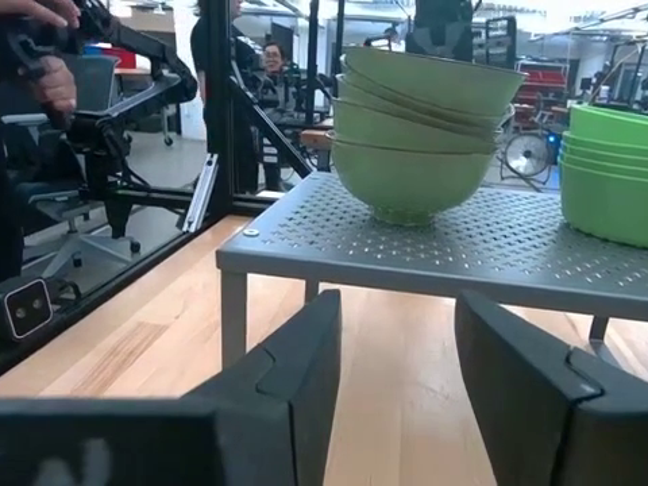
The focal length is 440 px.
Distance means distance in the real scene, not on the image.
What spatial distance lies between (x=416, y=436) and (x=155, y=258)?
1.525 ft

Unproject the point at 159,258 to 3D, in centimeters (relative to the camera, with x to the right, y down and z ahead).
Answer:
(-23.8, 2.3, 65.8)

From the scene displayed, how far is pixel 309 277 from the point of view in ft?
0.775

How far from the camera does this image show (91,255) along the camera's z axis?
2.147 ft

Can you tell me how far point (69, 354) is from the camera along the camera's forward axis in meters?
0.424

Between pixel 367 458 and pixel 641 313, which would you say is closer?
pixel 641 313

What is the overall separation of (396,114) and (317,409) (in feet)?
0.727

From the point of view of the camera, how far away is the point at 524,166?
10.592 ft

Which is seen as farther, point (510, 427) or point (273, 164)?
point (273, 164)

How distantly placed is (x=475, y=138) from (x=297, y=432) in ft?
0.825

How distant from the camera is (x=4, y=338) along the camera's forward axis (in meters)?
0.412

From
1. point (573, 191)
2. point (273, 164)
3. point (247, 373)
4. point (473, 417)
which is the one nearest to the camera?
point (247, 373)

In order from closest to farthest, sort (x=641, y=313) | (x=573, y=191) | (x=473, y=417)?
(x=641, y=313) → (x=573, y=191) → (x=473, y=417)

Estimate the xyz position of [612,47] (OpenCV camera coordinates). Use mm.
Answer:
(1960, -1328, 2834)

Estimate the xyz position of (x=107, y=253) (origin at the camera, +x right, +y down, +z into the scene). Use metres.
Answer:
(-0.318, 0.015, 0.667)

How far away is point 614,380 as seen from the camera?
59 mm

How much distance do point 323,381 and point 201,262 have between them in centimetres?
59.1

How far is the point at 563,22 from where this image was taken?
9.192 feet

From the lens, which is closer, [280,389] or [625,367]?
[280,389]

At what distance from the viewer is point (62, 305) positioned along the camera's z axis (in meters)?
0.484

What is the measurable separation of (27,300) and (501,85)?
443mm

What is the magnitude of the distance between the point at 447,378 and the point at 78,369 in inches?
13.11

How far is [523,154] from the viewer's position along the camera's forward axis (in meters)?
3.207
